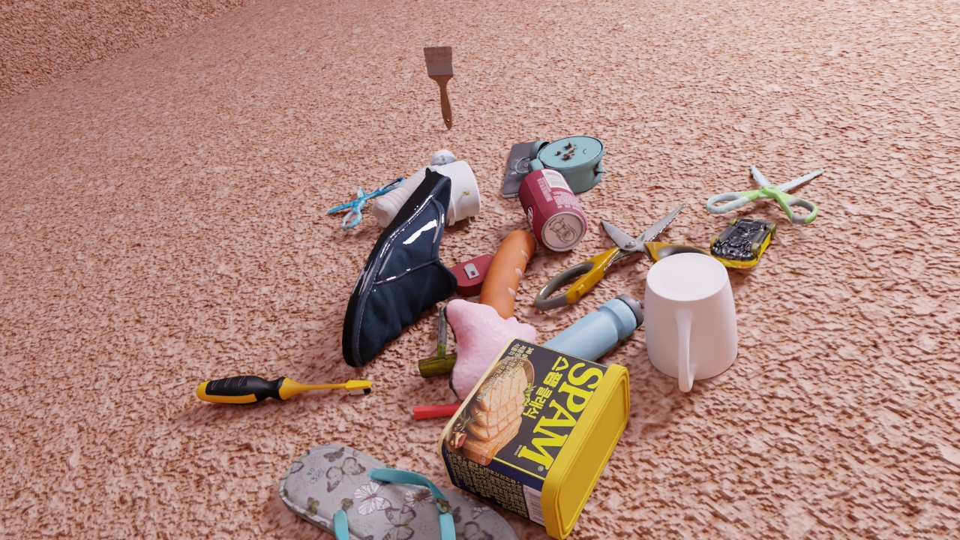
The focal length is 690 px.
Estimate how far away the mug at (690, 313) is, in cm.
60.6
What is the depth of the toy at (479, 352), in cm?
66.9
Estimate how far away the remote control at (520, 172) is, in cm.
99.3
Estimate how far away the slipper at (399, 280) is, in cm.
76.4
